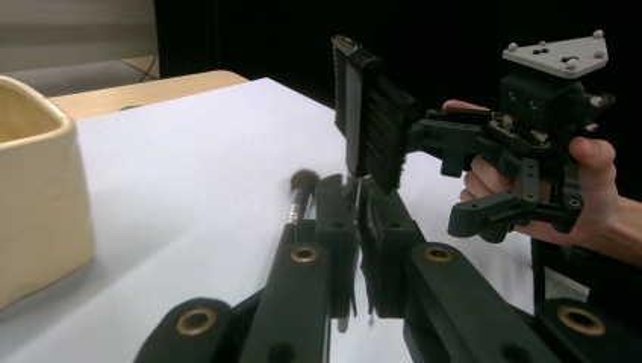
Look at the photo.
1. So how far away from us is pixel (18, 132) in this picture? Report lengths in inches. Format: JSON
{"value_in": 8}
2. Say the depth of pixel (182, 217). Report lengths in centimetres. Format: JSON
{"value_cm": 29}
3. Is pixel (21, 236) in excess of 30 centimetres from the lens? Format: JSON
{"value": false}
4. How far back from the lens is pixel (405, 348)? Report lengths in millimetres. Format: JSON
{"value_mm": 242}
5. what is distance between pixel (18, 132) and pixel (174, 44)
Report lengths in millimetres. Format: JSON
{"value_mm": 1229}
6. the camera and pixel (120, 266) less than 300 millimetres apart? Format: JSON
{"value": true}
